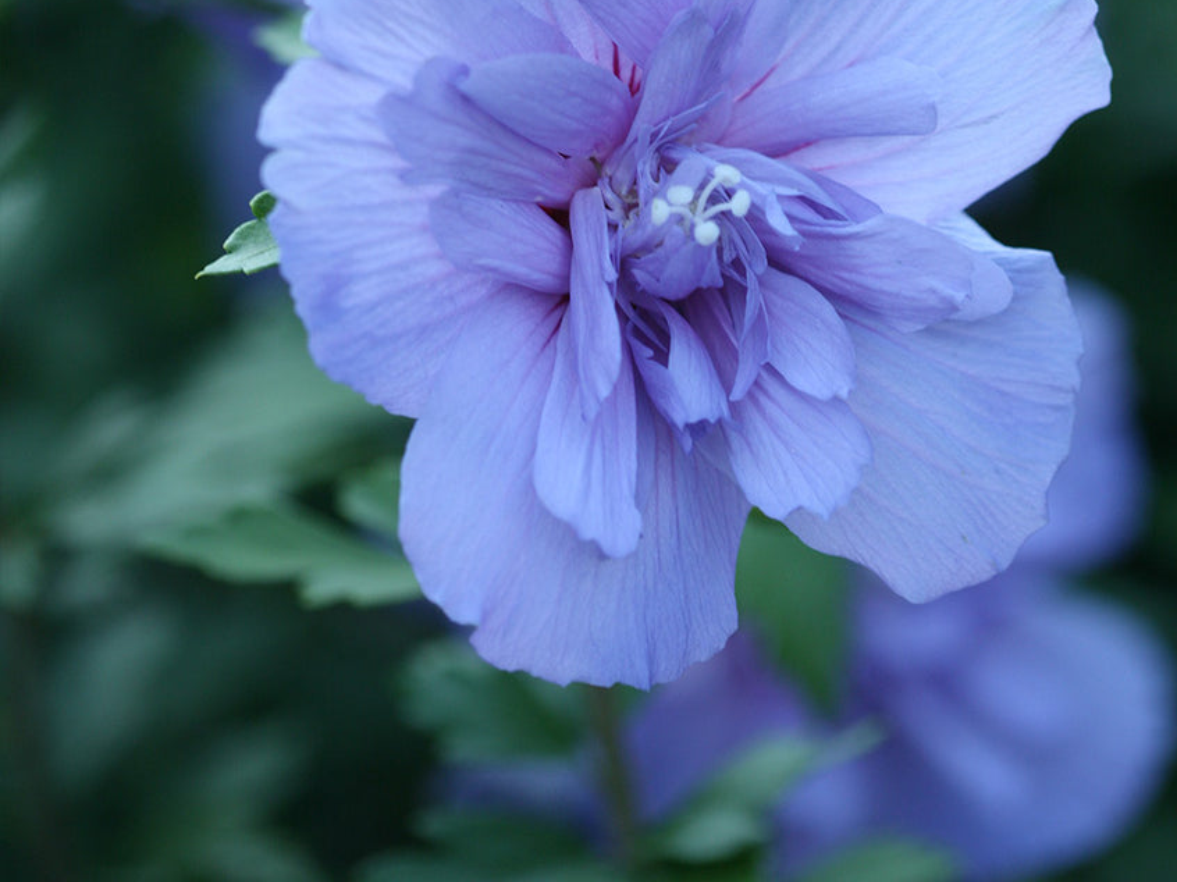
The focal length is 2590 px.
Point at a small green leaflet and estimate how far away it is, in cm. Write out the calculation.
Location: (292, 555)
Edges: (148, 536), (415, 580)
Span in pixels = sqrt((415 - 148)**2 + (580 - 536)**2) = 271 px
True span ~ 3.0 cm
Depth = focal length * true span / span in pixels = 2590 * 3.0 / 271 = 28.7 cm
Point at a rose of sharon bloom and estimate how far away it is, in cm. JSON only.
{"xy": [686, 228], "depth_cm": 23.5}
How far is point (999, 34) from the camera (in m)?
0.236
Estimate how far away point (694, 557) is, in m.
0.237
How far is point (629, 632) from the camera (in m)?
0.231
